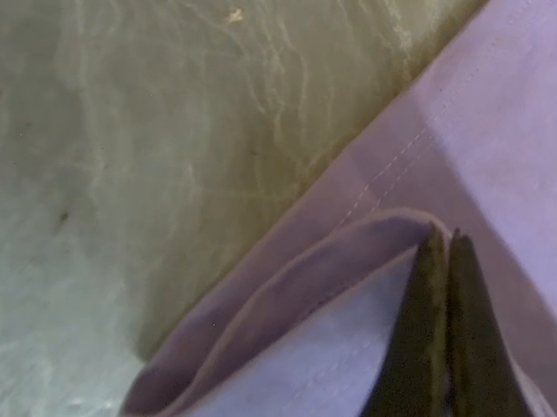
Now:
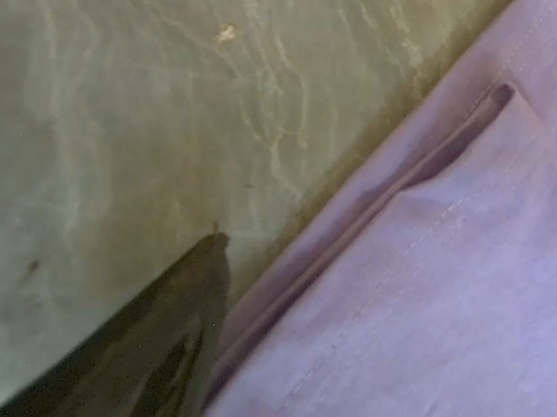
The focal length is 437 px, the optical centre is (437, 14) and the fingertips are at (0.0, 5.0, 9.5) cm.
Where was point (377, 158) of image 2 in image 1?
[370, 131]
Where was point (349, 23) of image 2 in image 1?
[346, 9]
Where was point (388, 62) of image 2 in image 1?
[380, 45]
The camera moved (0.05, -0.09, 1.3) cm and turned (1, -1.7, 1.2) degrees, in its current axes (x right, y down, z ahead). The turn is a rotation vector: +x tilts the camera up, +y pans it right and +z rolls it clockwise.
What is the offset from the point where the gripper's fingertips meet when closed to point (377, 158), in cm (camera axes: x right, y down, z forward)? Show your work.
In image 1: (370, 131)
Lens distortion: small
Without the rotation = (370, 131) rotated by (-1, 1.7, -1.2) degrees = (385, 140)
Parallax in y = 140 - 158 = -18 px
Pixels from centre = 140 - 14 = 126 px
Depth = (focal length * move down - pixels from centre * move ahead) / parallax = (437 * (-0.09) - 126 * 1.3) / (-18) = (-39.33 - 163.8) / (-18) = -203.13 / (-18) = 11.3 cm
Right of the camera: about -1.5 cm
Down from the camera: about 3.5 cm
From the fingertips = (right, down, depth) - fingertips = (-1.5, 3.5, 11.3) - (0.0, 5.0, 9.5) = (-1.5, -1.5, 1.8) cm
Between the fingers? no
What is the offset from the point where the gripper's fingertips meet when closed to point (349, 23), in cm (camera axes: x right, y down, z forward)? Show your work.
In image 1: (346, 9)
Lens distortion: small
Without the rotation = (346, 9) rotated by (-1, 1.7, -1.2) degrees = (359, 18)
Parallax in x = 359 - 349 = 10 px
Pixels from centre = 359 - 437 = -78 px
Depth = (focal length * move right - pixels from centre * move ahead) / parallax = (437 * 0.05 - (-78) * 1.3) / 10 = (21.85 - (-101.4)) / 10 = 123.25 / 10 = 12.3 cm
Right of the camera = (x - centre x) * depth / focal length = (349 - 437) * 12.3 / 437 = -2.5 cm
Down from the camera = (y - centre y) * depth / focal length = (23 - 14) * 12.3 / 437 = 0.3 cm
From the fingertips = (right, down, depth) - fingertips = (-2.5, 0.3, 12.3) - (0.0, 5.0, 9.5) = (-2.5, -4.7, 2.8) cm
Between the fingers? no
